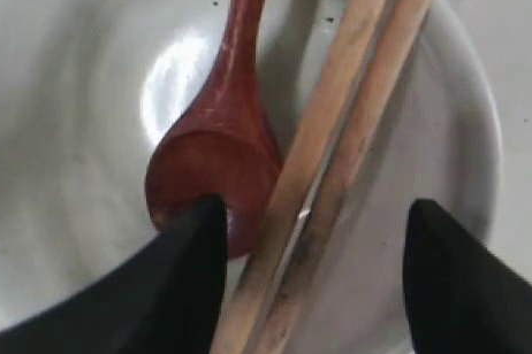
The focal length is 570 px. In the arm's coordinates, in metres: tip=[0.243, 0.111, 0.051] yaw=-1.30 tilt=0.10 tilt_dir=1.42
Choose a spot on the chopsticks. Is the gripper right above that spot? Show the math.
Chopsticks: at (378, 61)
Spot straight below the gripper: (313, 220)
Error right in the image ≈ 0.013 m
Error up in the image ≈ 0.038 m
Image right, in the arm's axes = (cos(yaw), sin(yaw)) = (cos(-1.30), sin(-1.30)) = (0.267, -0.964)
Image up, in the arm's axes = (-sin(yaw), cos(yaw)) = (0.964, 0.267)
Move = error right × image right + error up × image up = 0.013 × (0.267, -0.964) + 0.038 × (0.964, 0.267) = (0.040, -0.002) m
Goal = tip + move = (0.243, 0.111) + (0.040, -0.002) = (0.283, 0.109) m
Length of the move = √(0.040² + (-0.002)²) = 0.040 m
Lined up (within 0.02 m)? 0.040 ≥ 0.02, so no
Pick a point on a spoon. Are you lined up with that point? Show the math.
Spoon: at (222, 154)
Spot straight below the gripper: (313, 220)
Error right in the image ≈ -0.025 m
Error up in the image ≈ 0.007 m
Image right, in the arm's axes = (cos(yaw), sin(yaw)) = (cos(-1.30), sin(-1.30)) = (0.267, -0.964)
Image up, in the arm's axes = (-sin(yaw), cos(yaw)) = (0.964, 0.267)
Move = error right × image right + error up × image up = -0.025 × (0.267, -0.964) + 0.007 × (0.964, 0.267) = (0.000, 0.026) m
Goal = tip + move = (0.243, 0.111) + (0.000, 0.026) = (0.243, 0.137) m
Length of the move = √(0.000² + 0.026²) = 0.026 m
Lined up (within 0.02 m)? 0.026 ≥ 0.02, so no
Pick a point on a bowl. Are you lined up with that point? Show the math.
Bowl: at (38, 72)
Spot straight below the gripper: (313, 220)
Error right in the image ≈ -0.072 m
Error up in the image ≈ 0.027 m
Image right, in the arm's axes = (cos(yaw), sin(yaw)) = (cos(-1.30), sin(-1.30)) = (0.267, -0.964)
Image up, in the arm's axes = (-sin(yaw), cos(yaw)) = (0.964, 0.267)
Move = error right × image right + error up × image up = -0.072 × (0.267, -0.964) + 0.027 × (0.964, 0.267) = (0.007, 0.077) m
Goal = tip + move = (0.243, 0.111) + (0.007, 0.077) = (0.250, 0.188) m
Length of the move = √(0.007² + 0.077²) = 0.077 m
Lined up (within 0.02 m)? 0.077 ≥ 0.02, so no
